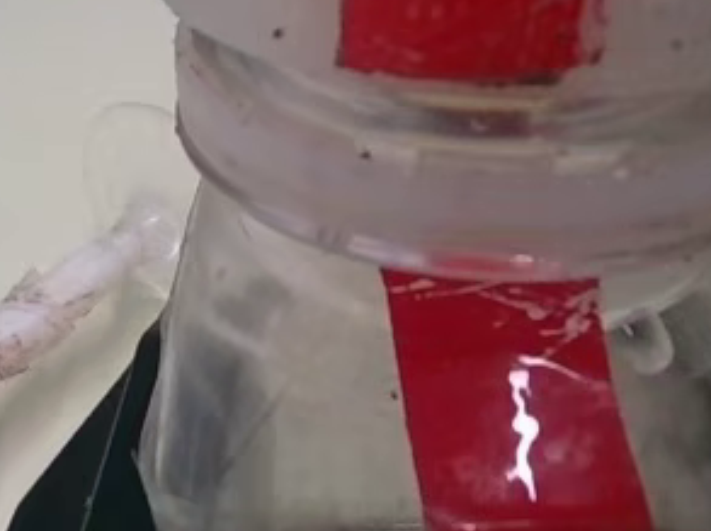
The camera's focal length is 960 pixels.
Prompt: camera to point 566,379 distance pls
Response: About 5.7 centimetres from the camera.

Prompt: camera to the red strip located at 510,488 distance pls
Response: About 5.5 centimetres from the camera.

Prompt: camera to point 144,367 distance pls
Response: About 7.3 centimetres from the camera.

